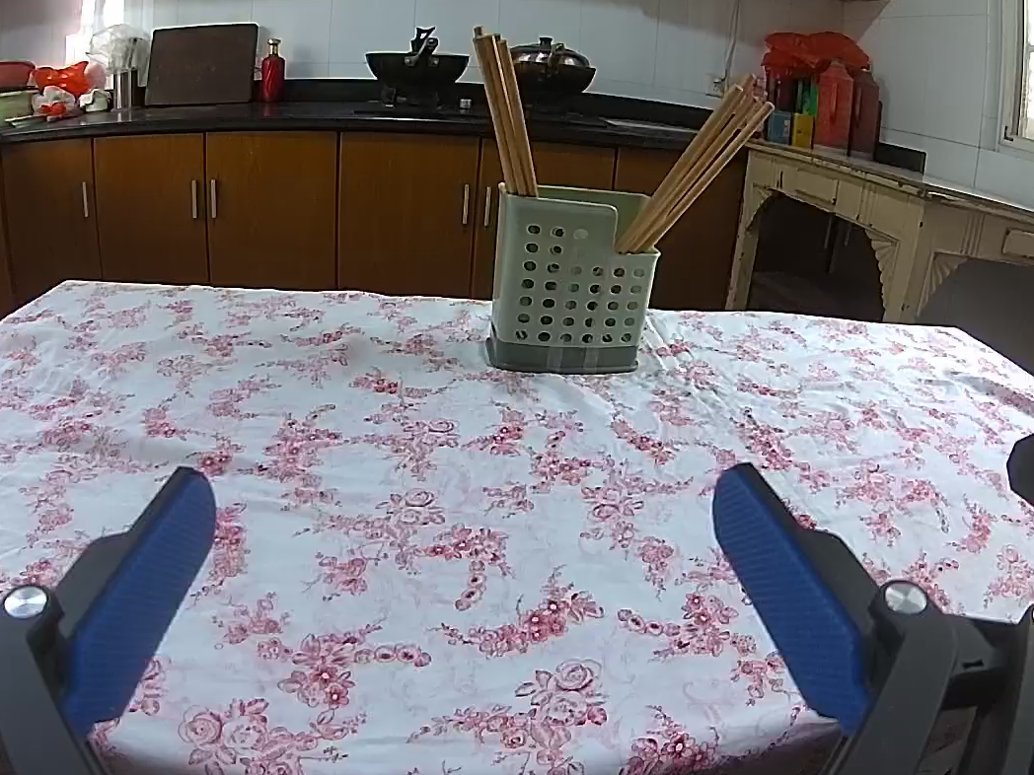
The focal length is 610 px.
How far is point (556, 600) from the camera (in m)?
0.262
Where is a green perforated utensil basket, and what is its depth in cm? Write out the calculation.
Position in the image: (569, 301)
Edges: (494, 275), (650, 288)
Size in the image = √((650 − 494)² + (288 − 275)²) = 157 px
Physical size ≈ 12.9 cm
Depth = focal length × physical size / size in the image = 610 × 12.9 / 157 = 50.1 cm
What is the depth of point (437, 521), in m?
0.312
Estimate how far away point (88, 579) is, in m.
0.069
